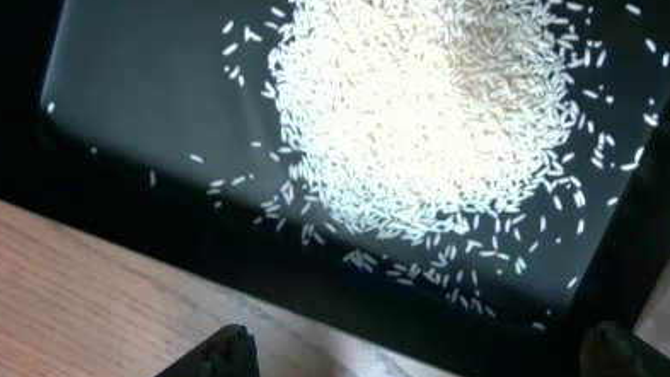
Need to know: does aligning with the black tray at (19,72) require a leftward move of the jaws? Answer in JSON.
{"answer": true}
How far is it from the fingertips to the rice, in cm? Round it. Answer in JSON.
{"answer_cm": 14}
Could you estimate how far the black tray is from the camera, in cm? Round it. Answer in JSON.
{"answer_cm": 22}
